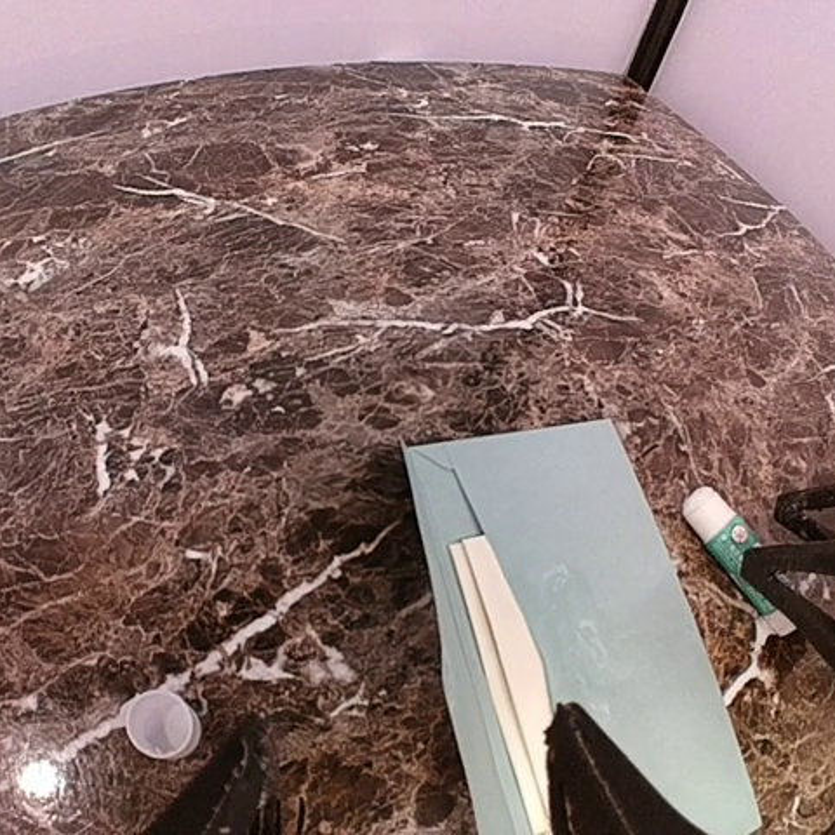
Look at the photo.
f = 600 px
Operator: In the camera view, does sliding the green-and-white glue stick at (719, 526) away from the envelope at (552, 496) mean moving it left or right?
Robot: right
Operator: Stitching this image onto the left end of a panorama, would the envelope at (552, 496) sit nearer the stitch line than the far edge?
Robot: yes
Operator: In the camera's view, shifting the gripper which way, right or left, would widen the sideways gap to the green-and-white glue stick at (719, 526)?
Robot: left
